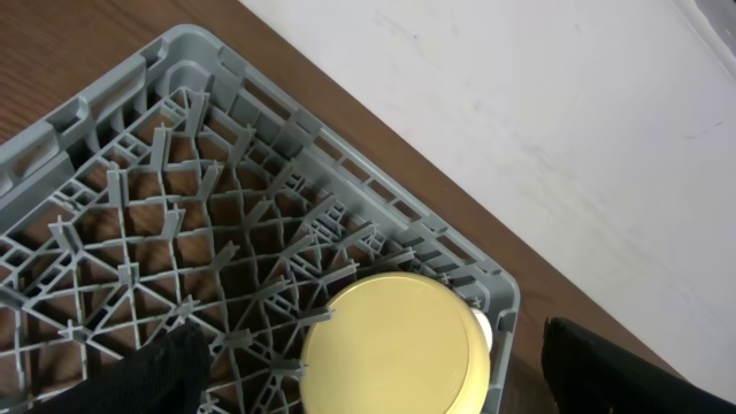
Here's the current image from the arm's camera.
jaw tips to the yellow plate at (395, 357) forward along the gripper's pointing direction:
17 centimetres
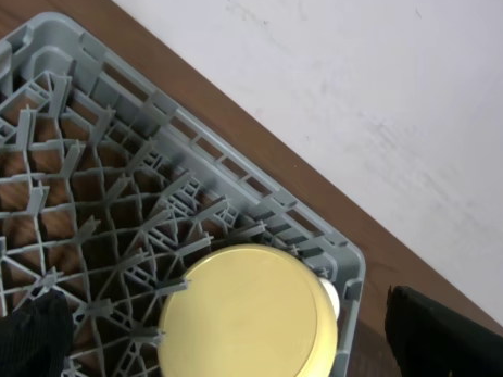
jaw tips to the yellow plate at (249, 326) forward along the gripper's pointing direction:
17 centimetres
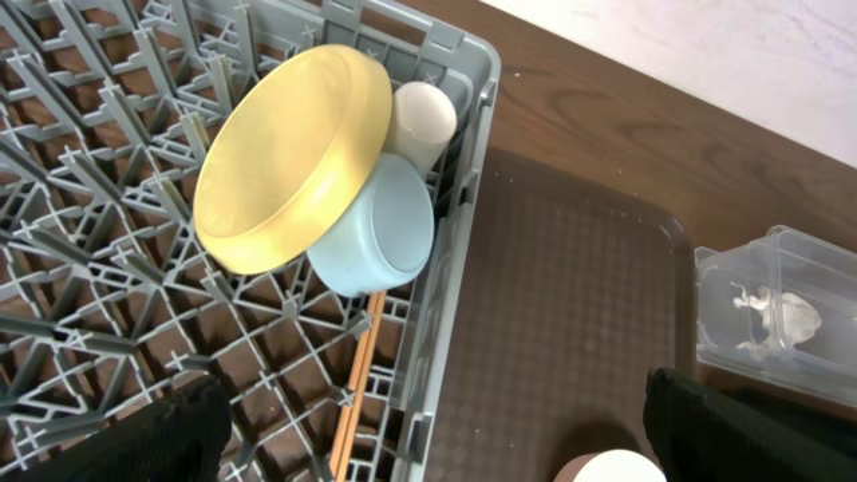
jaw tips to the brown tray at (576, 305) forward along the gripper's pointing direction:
31 centimetres
